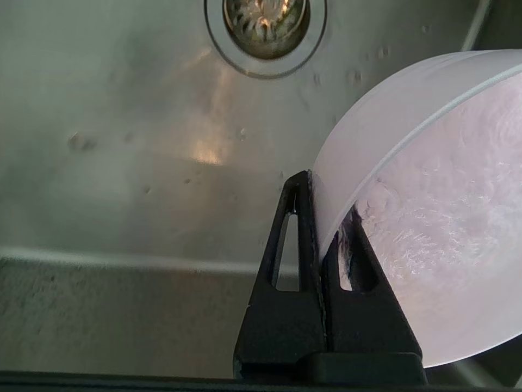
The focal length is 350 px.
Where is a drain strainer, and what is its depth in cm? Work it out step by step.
Position in the image: (266, 31)
Endpoints: (212, 38), (319, 38)
Apparent size = 319 - 212 = 107 px
Actual size: about 10.6 cm
Depth = focal length * actual size / apparent size = 350 * 10.6 / 107 = 34.7 cm
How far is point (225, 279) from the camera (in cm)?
38.1
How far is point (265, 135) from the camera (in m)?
0.362
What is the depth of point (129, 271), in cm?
34.6
